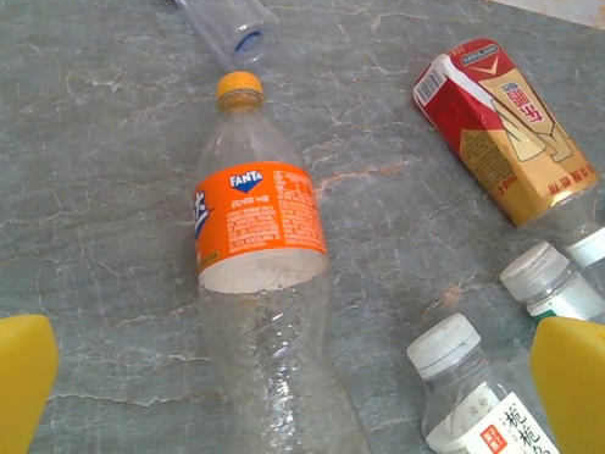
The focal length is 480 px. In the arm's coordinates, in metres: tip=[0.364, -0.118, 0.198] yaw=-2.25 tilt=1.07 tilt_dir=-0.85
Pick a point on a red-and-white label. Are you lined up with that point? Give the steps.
Red-and-white label: pixel (253, 206)
Spot straight below the gripper: (185, 427)
Error right in the image ~ 0.015 m
Error up in the image ~ 0.092 m
Image right, in the arm's axes = (cos(yaw), sin(yaw)) = (cos(-2.25), sin(-2.25)) = (-0.628, -0.778)
Image up, in the arm's axes = (-sin(yaw), cos(yaw)) = (0.778, -0.628)
Move = error right * image right + error up * image up = 0.015 * (-0.628, -0.778) + 0.092 * (0.778, -0.628) = (0.062, -0.069) m
Target = tip + move = (0.364, -0.118) + (0.062, -0.069) = (0.426, -0.187) m
Distance to move = sqrt(0.062**2 + (-0.069)**2) = 0.093 m
Lined up (within 0.02 m)? 0.093 >= 0.02, so no
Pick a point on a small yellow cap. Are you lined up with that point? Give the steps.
Small yellow cap: pixel (237, 81)
Spot straight below the gripper: (185, 427)
Error right in the image ~ 0.004 m
Error up in the image ~ 0.191 m
Image right, in the arm's axes = (cos(yaw), sin(yaw)) = (cos(-2.25), sin(-2.25)) = (-0.628, -0.778)
Image up, in the arm's axes = (-sin(yaw), cos(yaw)) = (0.778, -0.628)
Move = error right * image right + error up * image up = 0.004 * (-0.628, -0.778) + 0.191 * (0.778, -0.628) = (0.146, -0.123) m
Target = tip + move = (0.364, -0.118) + (0.146, -0.123) = (0.510, -0.241) m
Distance to move = sqrt(0.146**2 + (-0.123)**2) = 0.191 m
Lined up (within 0.02 m)? 0.191 >= 0.02, so no
